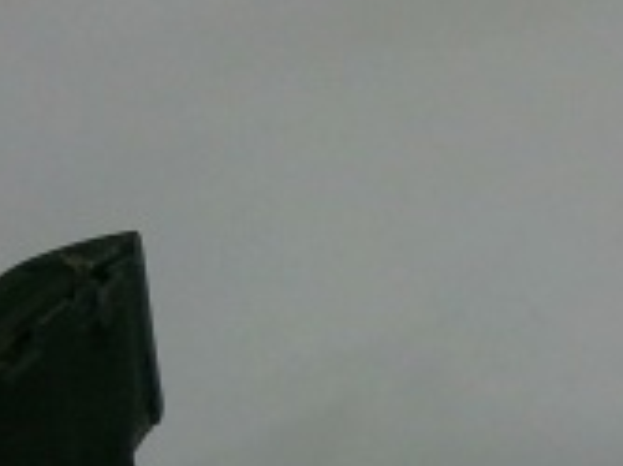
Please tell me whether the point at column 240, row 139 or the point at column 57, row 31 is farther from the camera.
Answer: the point at column 57, row 31
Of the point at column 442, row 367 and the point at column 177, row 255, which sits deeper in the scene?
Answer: the point at column 177, row 255
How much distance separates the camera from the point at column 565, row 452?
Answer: approximately 15.9cm
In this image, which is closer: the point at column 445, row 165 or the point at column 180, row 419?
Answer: the point at column 180, row 419
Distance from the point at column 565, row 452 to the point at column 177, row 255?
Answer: approximately 11.0cm
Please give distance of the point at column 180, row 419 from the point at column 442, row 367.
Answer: approximately 5.7cm
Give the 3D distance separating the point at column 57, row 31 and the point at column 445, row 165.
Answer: approximately 15.8cm
